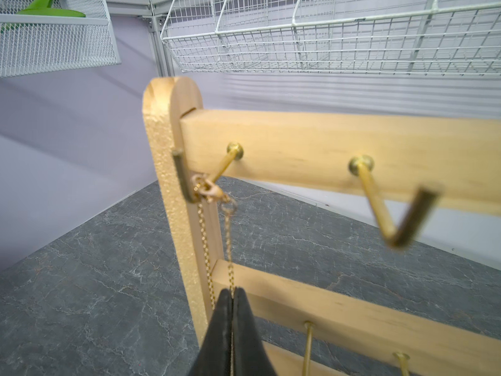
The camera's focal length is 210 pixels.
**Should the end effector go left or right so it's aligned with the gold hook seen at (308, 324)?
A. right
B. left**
A. right

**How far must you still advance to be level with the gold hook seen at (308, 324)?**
0.5 centimetres

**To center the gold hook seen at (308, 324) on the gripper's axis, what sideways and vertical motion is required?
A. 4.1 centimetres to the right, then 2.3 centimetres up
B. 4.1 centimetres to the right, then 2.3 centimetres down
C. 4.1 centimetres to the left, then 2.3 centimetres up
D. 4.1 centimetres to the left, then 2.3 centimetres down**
B. 4.1 centimetres to the right, then 2.3 centimetres down

